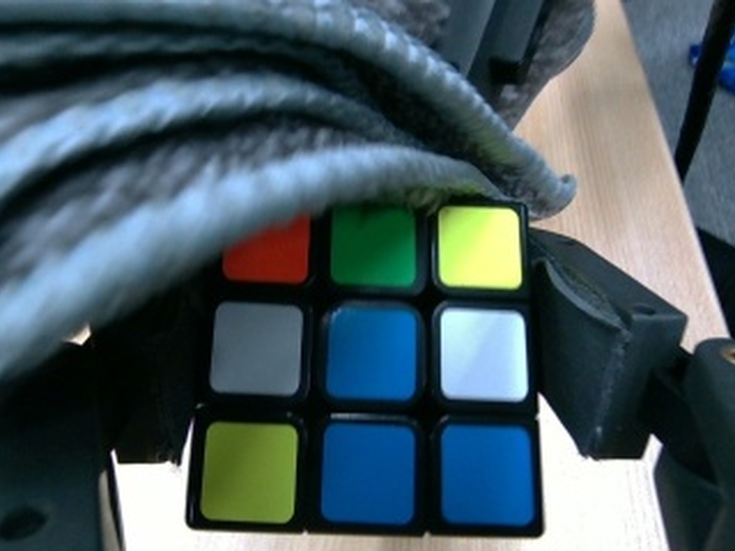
depth reading for the surface at (155, 327)	6.9 centimetres.
depth reading for the puzzle cube @ (366, 370)	8.3 centimetres.
depth reading for the surface at (352, 304)	8.4 centimetres.
depth reading for the surface at (476, 340)	8.5 centimetres.
depth reading for the surface at (189, 396)	7.8 centimetres.
